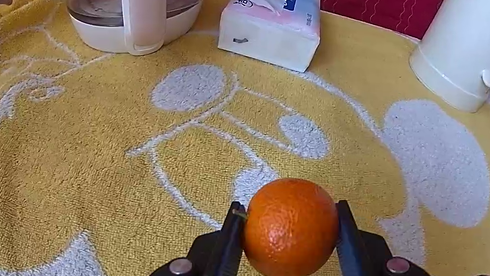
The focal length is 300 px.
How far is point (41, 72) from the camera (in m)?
0.185
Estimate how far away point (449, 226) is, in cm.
20.4
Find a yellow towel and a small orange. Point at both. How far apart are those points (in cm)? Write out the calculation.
Yellow towel: pixel (56, 161), depth ≈ 14.6 cm
Small orange: pixel (290, 229), depth ≈ 9.5 cm
Offset across the image ≈ 14.8 cm
Depth offset = 14.6 - 9.5 = 5.1 cm
Straight-line distance = √(offset across the image² + depth offset²) = √(14.8² + 5.1²) = 15.7 cm
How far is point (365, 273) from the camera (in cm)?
7.6
